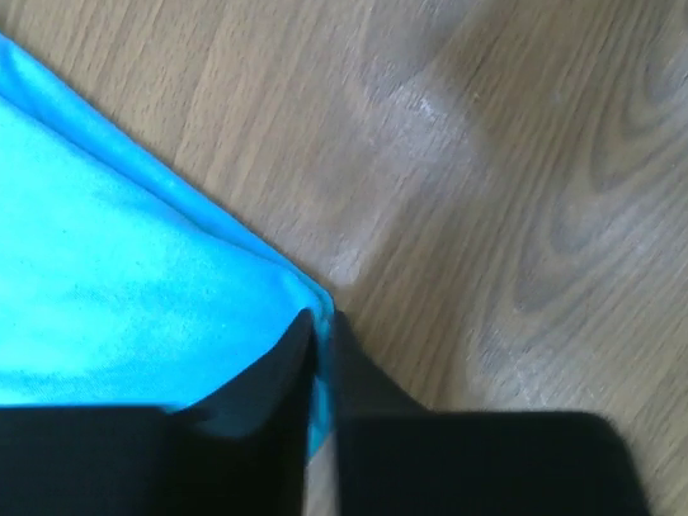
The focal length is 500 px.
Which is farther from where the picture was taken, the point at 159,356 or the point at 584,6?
the point at 159,356

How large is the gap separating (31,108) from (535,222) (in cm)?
16.1

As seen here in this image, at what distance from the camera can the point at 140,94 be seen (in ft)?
0.53

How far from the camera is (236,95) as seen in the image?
0.16 m

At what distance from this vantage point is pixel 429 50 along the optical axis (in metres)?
0.14

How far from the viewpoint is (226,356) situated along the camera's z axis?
153 mm

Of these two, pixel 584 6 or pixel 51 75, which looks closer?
pixel 584 6

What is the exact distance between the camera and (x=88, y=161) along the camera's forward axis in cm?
15.3

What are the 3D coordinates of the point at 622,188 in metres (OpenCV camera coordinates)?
(0.077, -0.019, 0.137)

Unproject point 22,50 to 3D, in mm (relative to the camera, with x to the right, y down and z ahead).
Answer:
(-107, -69, 163)

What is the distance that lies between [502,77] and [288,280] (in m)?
0.09

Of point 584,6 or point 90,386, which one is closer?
point 584,6

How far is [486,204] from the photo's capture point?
144 millimetres

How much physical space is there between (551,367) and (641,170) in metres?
0.06

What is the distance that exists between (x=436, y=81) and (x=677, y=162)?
6.9 cm

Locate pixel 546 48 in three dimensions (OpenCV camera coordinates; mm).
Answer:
(56, -58, 137)

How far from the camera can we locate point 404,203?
149 mm

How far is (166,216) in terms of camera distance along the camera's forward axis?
0.497 ft

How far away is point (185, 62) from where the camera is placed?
15.8 centimetres

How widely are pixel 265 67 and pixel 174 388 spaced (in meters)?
0.10
